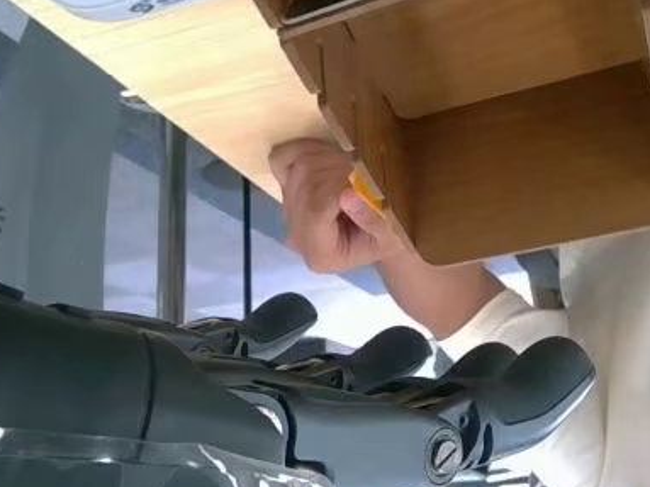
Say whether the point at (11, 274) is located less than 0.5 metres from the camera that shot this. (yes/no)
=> No
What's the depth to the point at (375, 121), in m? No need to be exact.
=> 0.26 metres
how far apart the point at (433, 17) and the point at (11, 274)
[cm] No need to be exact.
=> 115 centimetres
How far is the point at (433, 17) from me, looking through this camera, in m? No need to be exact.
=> 0.25 metres
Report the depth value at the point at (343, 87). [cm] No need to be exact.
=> 24 centimetres
